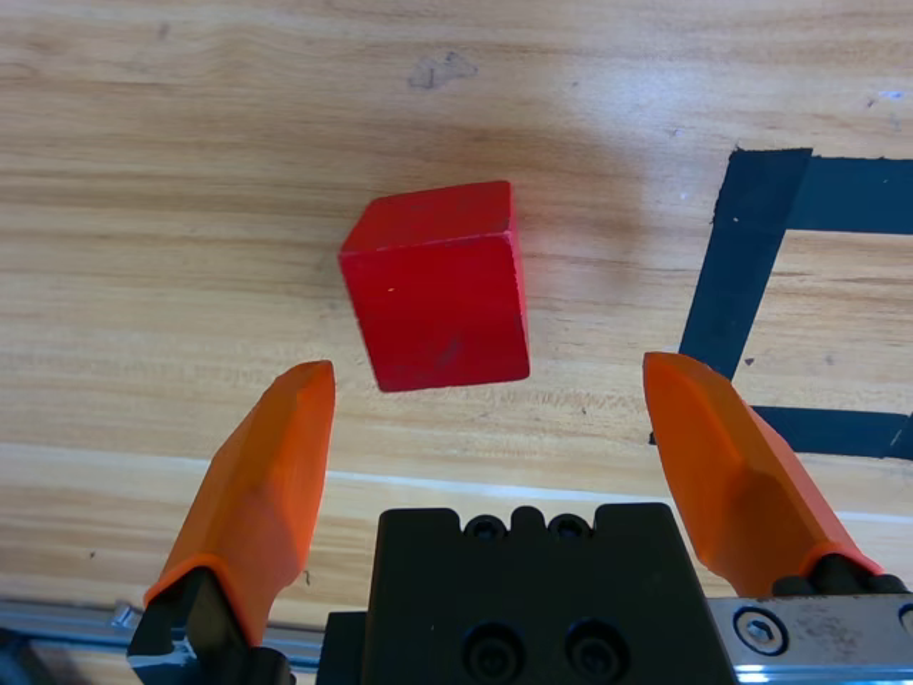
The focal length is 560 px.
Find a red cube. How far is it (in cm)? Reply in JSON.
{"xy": [430, 257], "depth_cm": 12.5}
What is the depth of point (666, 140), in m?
0.145
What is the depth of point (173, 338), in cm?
19.3
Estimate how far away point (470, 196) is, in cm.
14.7
